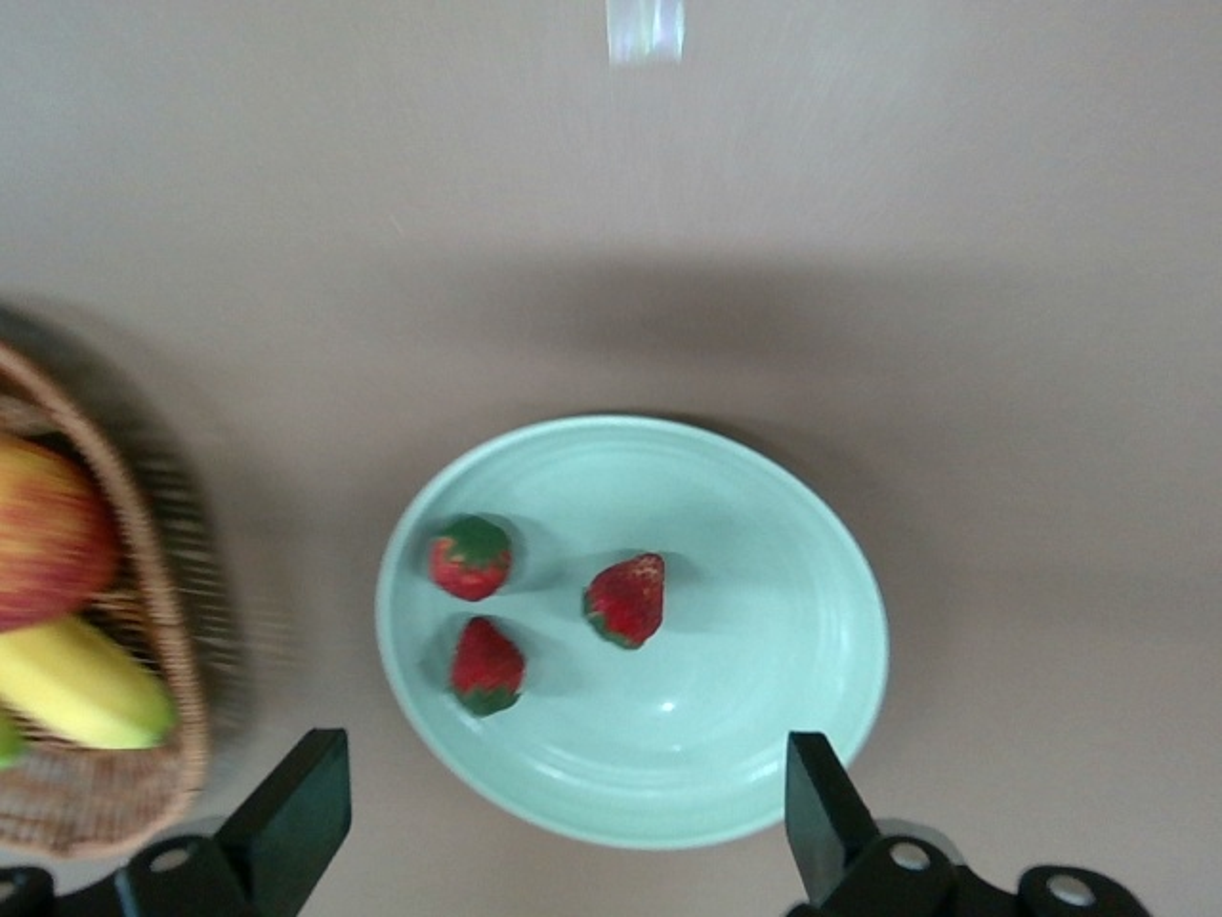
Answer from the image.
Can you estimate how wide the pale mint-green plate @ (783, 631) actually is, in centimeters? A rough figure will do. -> 20 cm.
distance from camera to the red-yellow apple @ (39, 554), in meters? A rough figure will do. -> 0.27 m.
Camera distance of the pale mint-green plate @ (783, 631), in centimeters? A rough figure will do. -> 30 cm.
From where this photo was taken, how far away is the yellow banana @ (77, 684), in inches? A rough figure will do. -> 12 in.
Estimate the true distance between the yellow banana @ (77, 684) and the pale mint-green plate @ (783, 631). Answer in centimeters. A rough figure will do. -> 29 cm.
